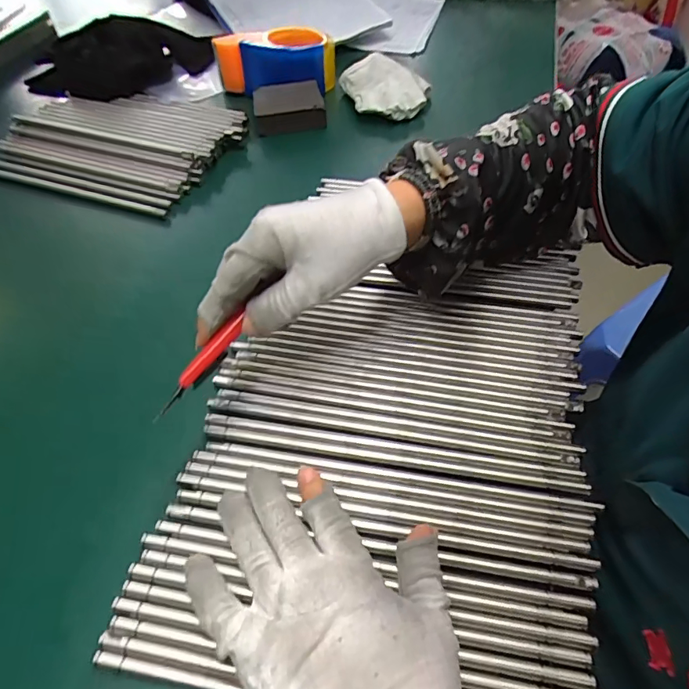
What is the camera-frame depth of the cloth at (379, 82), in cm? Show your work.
Opposite edges: (346, 68), (419, 112)
True size parallel to the image plane ≈ 10.6 cm
Size in the image = √((419 − 346)² + (112 − 68)²) = 85 px
Focal length ≈ 450 px
Distance = focal length × true size ÷ size in the image = 450 × 10.6 ÷ 85 = 56.1 cm
